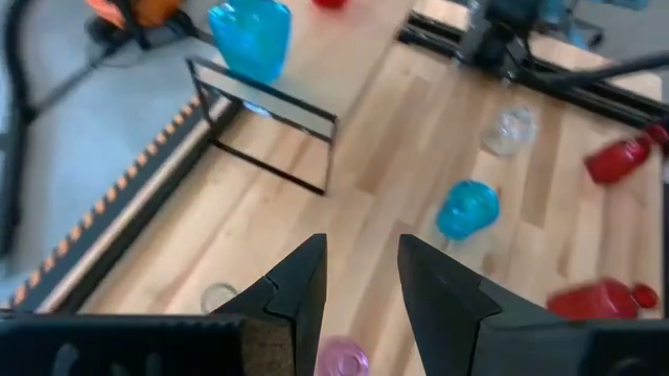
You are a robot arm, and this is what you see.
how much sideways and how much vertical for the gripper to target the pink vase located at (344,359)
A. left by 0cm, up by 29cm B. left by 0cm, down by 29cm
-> B.
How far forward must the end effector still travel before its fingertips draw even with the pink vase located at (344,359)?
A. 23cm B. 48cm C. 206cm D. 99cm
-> A.
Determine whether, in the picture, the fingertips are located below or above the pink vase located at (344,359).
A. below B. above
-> B.
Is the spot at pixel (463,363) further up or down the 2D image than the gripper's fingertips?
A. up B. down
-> B.
